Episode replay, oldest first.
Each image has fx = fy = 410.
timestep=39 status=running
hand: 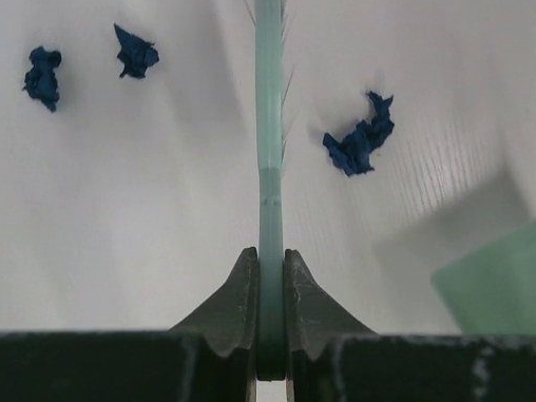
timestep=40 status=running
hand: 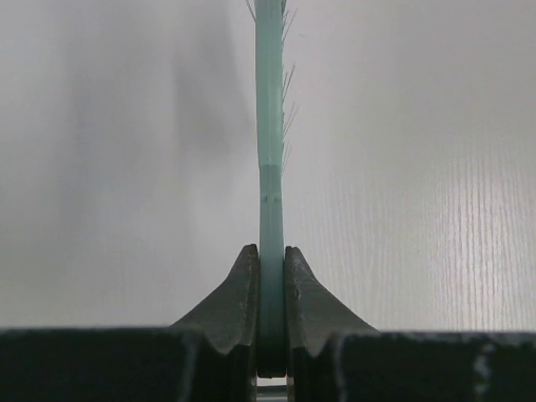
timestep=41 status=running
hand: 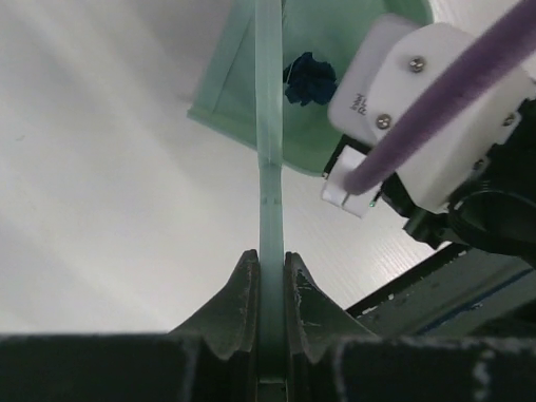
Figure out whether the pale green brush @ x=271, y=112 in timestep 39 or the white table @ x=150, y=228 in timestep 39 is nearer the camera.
The pale green brush is the nearer one.
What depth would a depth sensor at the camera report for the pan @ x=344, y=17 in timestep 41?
0.282 m or so.
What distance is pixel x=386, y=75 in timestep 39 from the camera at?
About 0.353 m.
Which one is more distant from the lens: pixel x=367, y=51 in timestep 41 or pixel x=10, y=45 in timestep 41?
I'd go with pixel x=10, y=45 in timestep 41.
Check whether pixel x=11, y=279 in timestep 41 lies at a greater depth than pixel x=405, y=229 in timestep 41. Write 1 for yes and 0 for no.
1
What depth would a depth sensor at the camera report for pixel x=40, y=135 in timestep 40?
Estimated at 0.365 m.
